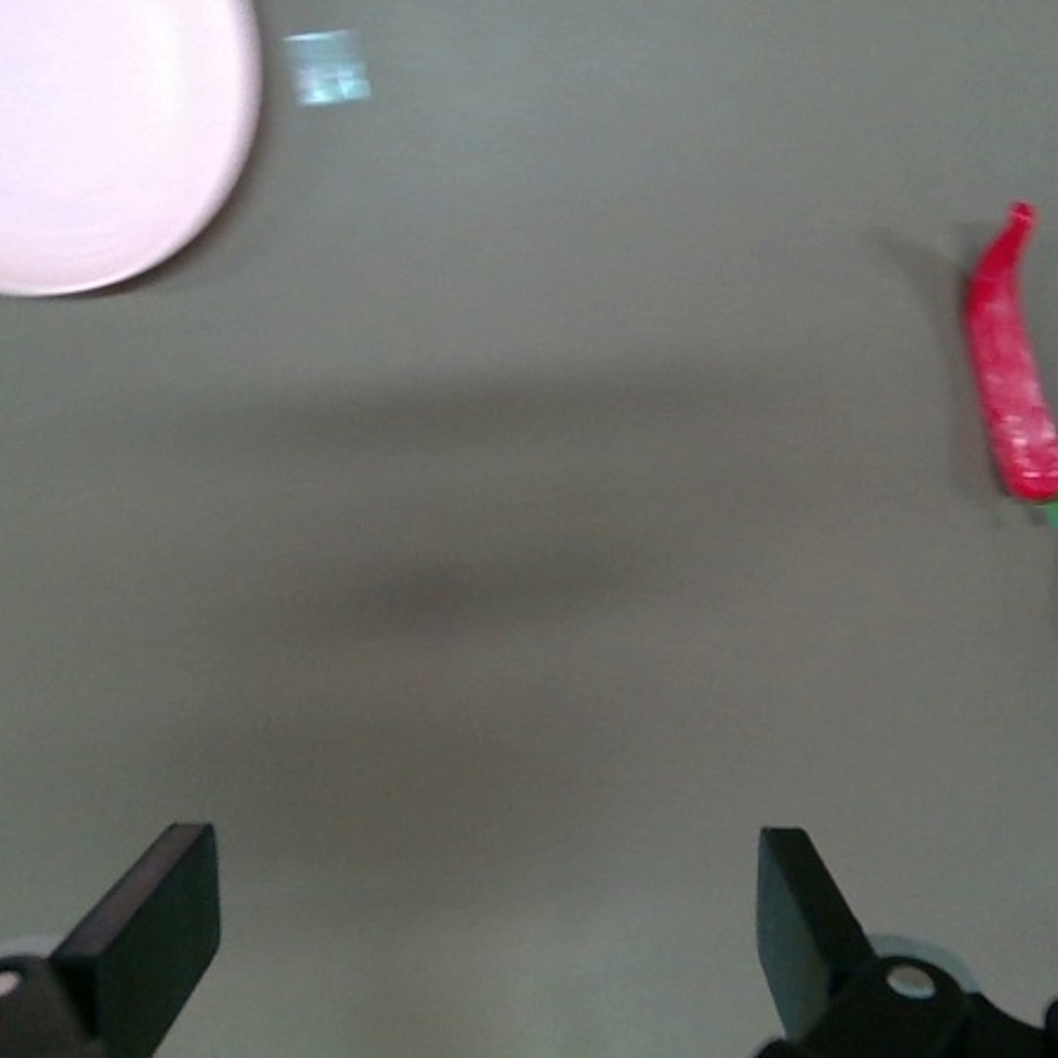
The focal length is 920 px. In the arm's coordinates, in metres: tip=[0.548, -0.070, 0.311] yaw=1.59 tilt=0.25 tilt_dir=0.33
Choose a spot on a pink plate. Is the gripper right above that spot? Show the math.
Pink plate: pixel (24, 100)
Spot straight below the gripper: (478, 428)
Offset right in the image ≈ -0.191 m
Offset up in the image ≈ 0.157 m
Image right, in the arm's axes = (cos(yaw), sin(yaw)) = (cos(1.59), sin(1.59)) = (-0.019, 1.000)
Image up, in the arm's axes = (-sin(yaw), cos(yaw)) = (-1.000, -0.019)
Move = offset right * image right + offset up * image up = -0.191 * (-0.019, 1.000) + 0.157 * (-1.000, -0.019) = (-0.153, -0.194) m
New position = tip + move = (0.548, -0.070) + (-0.153, -0.194) = (0.395, -0.264) m
Distance to move = sqrt((-0.153)^2 + (-0.194)^2) = 0.247 m
Lined up (within 0.02 m)? 0.247 >= 0.02, so no
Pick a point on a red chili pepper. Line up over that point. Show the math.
Red chili pepper: pixel (1030, 456)
Spot straight below the gripper: (478, 428)
Offset right in the image ≈ 0.285 m
Offset up in the image ≈ -0.021 m
Image right, in the arm's axes = (cos(yaw), sin(yaw)) = (cos(1.59), sin(1.59)) = (-0.019, 1.000)
Image up, in the arm's axes = (-sin(yaw), cos(yaw)) = (-1.000, -0.019)
Move = offset right * image right + offset up * image up = 0.285 * (-0.019, 1.000) + (-0.021) * (-1.000, -0.019) = (0.016, 0.285) m
New position = tip + move = (0.548, -0.070) + (0.016, 0.285) = (0.564, 0.215) m
Distance to move = sqrt(0.016^2 + 0.285^2) = 0.285 m
Lined up before the move (within 0.02 m)? 0.285 >= 0.02, so no
